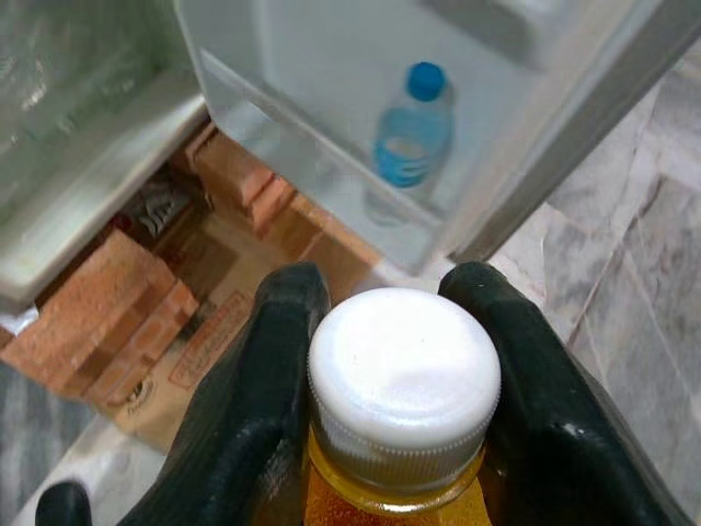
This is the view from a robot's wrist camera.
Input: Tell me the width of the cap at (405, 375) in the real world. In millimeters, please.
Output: approx. 26 millimeters
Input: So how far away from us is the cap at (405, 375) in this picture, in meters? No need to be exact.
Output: approx. 0.06 meters
